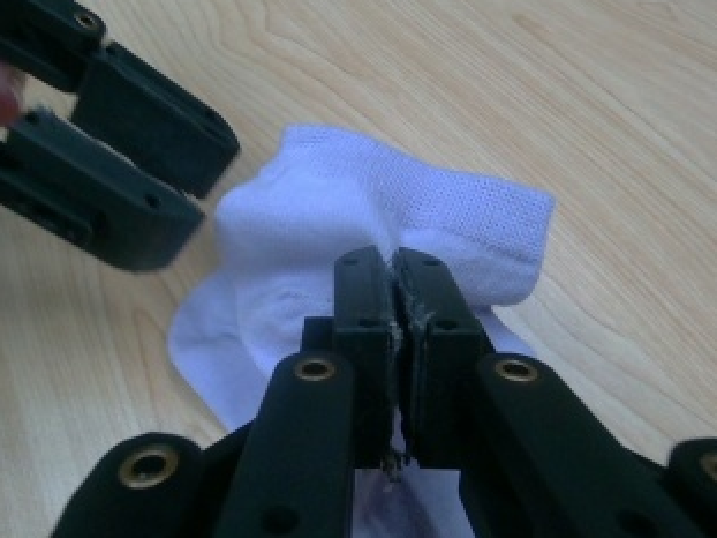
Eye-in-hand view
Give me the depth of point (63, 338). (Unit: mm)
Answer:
roughly 169 millimeters
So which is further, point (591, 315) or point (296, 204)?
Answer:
point (591, 315)
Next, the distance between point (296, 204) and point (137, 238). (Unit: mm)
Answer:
roughly 37 millimeters
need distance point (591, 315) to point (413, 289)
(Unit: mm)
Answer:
roughly 105 millimeters
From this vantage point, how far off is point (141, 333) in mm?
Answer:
roughly 169 millimeters
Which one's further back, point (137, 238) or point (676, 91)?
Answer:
point (676, 91)
